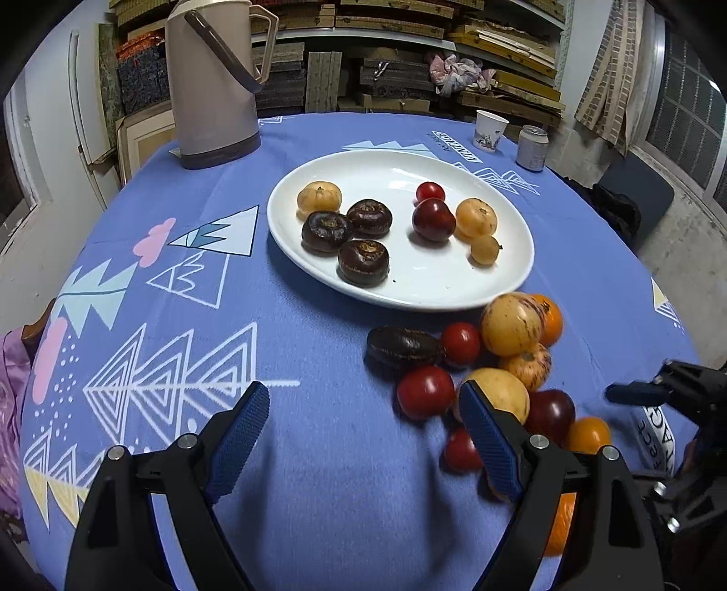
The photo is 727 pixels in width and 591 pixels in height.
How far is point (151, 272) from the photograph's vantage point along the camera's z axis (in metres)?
0.219

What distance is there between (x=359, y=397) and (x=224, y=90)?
460 mm

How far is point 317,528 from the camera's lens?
11.4 cm

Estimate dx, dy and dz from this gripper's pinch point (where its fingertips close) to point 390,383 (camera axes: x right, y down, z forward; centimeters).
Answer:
(1.7, 1.2, 4.3)

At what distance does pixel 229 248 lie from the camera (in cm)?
24.3

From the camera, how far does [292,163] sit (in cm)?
36.5

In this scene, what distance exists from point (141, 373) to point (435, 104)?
5.352 ft

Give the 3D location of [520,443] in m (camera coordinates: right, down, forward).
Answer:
(0.049, 0.042, 0.071)

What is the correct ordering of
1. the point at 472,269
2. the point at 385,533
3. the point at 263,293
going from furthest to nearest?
the point at 472,269
the point at 263,293
the point at 385,533

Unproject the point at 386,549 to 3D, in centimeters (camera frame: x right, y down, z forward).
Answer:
(1.2, 12.8, 10.8)

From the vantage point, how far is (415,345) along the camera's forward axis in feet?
0.499

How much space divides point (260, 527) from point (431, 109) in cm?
166.6

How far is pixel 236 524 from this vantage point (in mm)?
109

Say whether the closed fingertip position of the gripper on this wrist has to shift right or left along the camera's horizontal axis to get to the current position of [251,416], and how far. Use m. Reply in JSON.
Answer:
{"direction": "left", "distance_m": 0.044}

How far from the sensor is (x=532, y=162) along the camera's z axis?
1.448 feet

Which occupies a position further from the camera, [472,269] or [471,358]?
[472,269]

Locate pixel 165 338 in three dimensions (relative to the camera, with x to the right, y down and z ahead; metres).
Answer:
(-0.156, 0.022, 0.177)

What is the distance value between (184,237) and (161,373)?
0.541ft

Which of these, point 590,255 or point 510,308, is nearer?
point 510,308

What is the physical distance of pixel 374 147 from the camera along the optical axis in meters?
0.421

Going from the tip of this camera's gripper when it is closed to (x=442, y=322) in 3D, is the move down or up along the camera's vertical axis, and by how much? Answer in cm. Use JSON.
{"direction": "up", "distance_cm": 2.5}

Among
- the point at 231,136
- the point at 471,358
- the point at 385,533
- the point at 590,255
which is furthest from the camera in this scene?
the point at 231,136

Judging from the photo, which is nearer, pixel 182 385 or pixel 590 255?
pixel 182 385

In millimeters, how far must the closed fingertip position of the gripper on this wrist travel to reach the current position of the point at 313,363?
58

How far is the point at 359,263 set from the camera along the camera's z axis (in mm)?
198

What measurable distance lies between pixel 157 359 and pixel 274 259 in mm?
131

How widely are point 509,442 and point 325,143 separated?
49.4 cm
